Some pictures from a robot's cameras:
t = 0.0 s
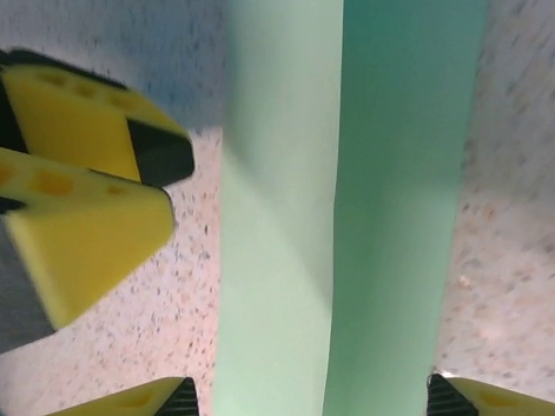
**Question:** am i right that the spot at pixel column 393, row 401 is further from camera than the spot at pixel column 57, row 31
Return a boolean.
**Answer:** false

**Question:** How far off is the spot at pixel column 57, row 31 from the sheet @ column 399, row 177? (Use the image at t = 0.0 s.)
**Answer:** 8.9 inches

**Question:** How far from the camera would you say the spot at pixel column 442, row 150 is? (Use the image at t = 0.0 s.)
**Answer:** 5.2 inches

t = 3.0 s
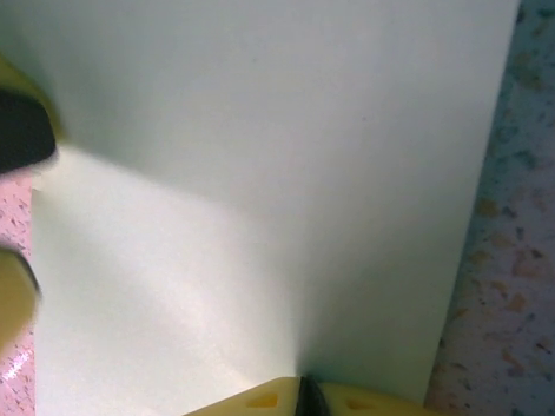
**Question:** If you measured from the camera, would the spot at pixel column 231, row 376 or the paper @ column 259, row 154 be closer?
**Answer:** the paper @ column 259, row 154

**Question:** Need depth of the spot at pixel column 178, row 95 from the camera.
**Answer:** 3.0 inches

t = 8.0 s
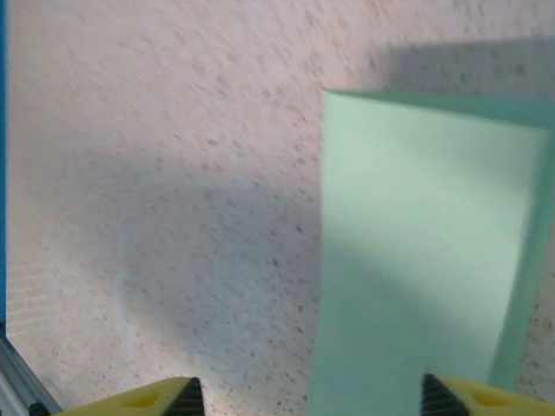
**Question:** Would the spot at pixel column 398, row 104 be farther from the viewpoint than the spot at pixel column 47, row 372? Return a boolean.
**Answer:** false

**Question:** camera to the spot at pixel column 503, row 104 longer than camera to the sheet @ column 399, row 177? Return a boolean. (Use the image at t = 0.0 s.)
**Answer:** false

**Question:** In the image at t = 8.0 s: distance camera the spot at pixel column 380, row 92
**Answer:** 7.9 inches

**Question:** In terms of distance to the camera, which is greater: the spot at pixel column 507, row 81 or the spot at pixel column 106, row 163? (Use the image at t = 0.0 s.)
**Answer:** the spot at pixel column 106, row 163

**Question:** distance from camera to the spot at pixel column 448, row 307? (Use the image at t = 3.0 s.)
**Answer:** 2.7 inches

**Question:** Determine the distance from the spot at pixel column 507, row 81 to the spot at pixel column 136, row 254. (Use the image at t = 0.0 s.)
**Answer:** 4.3 inches

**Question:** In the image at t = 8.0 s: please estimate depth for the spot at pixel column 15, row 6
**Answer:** 22.7 inches

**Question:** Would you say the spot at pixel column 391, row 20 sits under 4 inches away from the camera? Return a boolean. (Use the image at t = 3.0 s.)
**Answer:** true

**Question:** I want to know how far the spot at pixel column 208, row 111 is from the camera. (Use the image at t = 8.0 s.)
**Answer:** 11.7 inches

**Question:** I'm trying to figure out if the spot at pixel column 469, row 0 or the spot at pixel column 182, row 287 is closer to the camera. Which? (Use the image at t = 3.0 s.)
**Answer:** the spot at pixel column 469, row 0

